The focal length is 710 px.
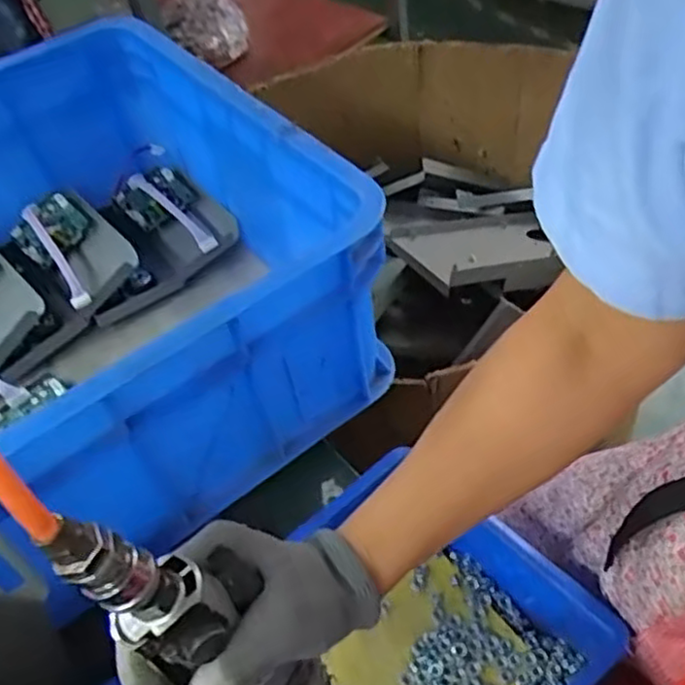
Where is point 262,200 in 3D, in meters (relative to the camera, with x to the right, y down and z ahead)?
(-0.069, -0.124, 0.643)

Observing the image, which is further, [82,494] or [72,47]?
[72,47]

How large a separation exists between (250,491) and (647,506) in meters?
0.322

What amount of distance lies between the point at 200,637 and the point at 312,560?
0.224ft

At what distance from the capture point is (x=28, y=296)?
2.114ft

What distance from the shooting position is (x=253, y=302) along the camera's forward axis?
450 millimetres

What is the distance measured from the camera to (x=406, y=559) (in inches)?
13.58

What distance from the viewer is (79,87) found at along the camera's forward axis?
689 millimetres

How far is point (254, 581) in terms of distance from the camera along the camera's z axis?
1.007ft

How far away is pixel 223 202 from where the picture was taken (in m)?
0.741

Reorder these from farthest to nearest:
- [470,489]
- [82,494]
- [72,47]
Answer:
[72,47]
[82,494]
[470,489]

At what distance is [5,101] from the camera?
64.4cm

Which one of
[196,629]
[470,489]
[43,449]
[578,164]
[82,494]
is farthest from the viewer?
[82,494]

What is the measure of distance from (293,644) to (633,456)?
0.869 ft

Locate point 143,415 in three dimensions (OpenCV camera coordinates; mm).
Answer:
(-129, 48, 464)

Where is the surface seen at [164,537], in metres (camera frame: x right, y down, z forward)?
(-0.139, 0.154, 0.553)

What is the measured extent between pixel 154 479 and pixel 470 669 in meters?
0.258

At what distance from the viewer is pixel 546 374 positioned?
362 mm

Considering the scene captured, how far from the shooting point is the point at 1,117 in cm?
64.5

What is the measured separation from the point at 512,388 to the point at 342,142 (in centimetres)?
92.7

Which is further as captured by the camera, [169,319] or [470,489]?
[169,319]

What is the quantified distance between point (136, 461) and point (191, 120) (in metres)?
0.351

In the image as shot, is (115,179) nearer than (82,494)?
No
